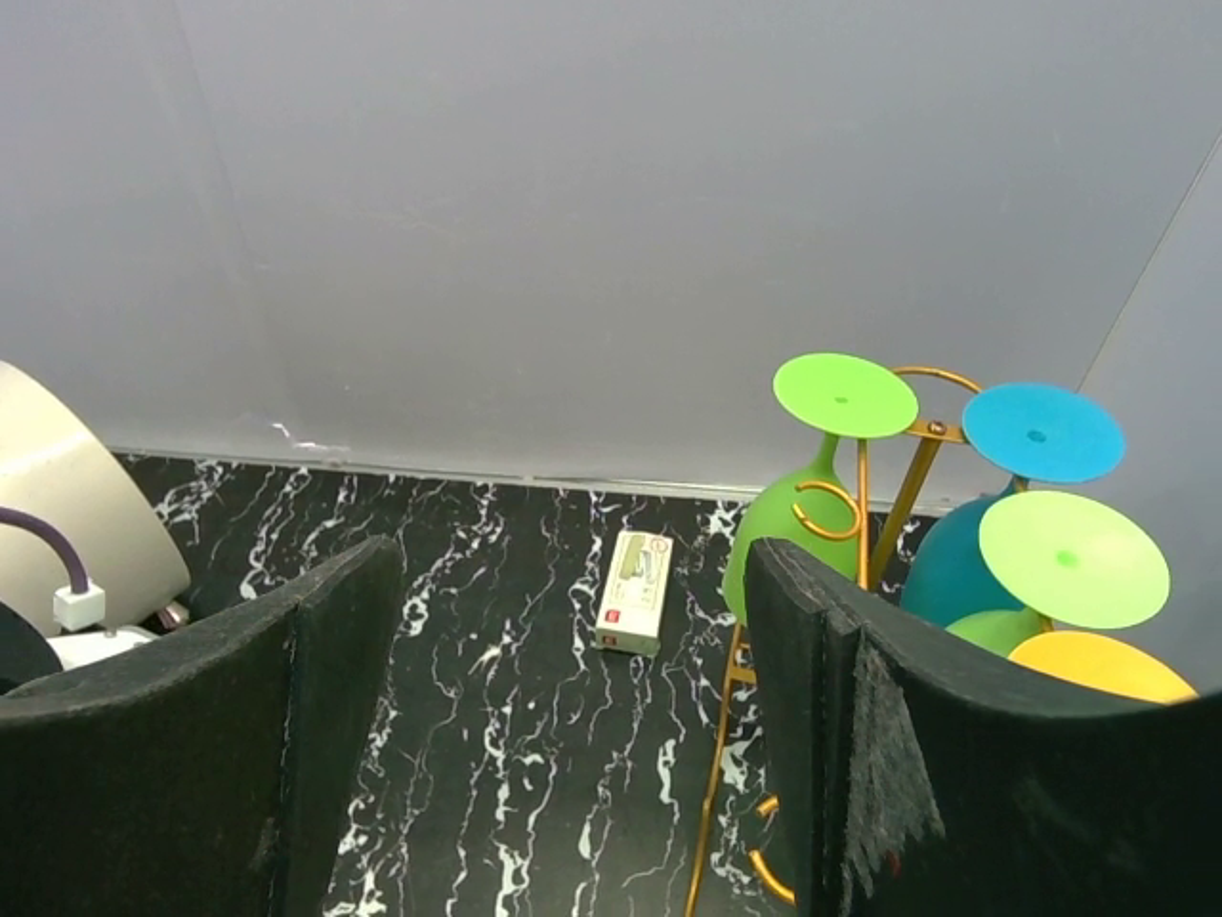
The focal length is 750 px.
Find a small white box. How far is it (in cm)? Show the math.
Location: (634, 593)
Opposite edges: (605, 588), (663, 596)
Span in the image = √((663 − 605)² + (596 − 588)²) = 59 px
Actual span ≈ 5.3 cm
Depth = focal length × actual span ÷ span in the image = 750 × 5.3 ÷ 59 = 67.4 cm
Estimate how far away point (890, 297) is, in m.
0.662
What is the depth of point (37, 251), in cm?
73.3
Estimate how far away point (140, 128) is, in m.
0.637
